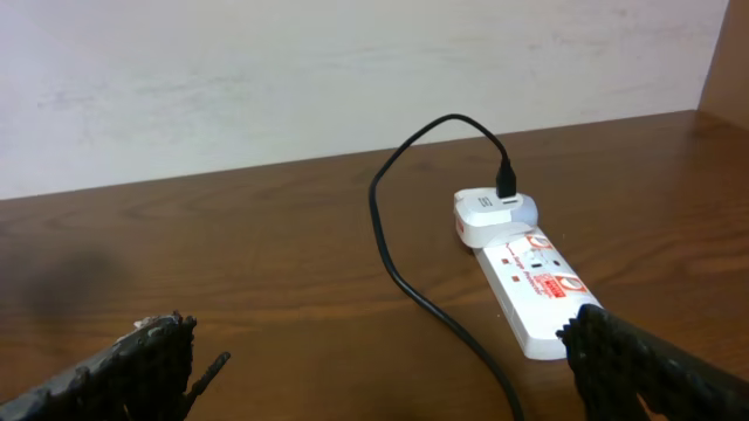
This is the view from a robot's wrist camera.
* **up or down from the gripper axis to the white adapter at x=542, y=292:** down
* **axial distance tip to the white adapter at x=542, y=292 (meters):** 0.17
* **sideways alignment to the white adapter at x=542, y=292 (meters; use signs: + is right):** 0.13
